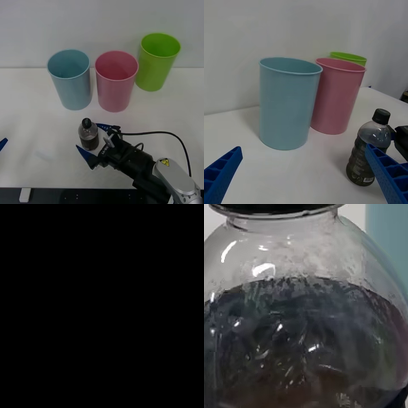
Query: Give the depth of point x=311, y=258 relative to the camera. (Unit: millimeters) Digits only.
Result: 80
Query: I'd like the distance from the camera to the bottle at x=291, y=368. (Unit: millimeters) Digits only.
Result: 79
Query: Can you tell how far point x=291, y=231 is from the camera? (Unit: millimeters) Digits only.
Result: 77
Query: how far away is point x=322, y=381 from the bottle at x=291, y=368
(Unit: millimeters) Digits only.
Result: 7
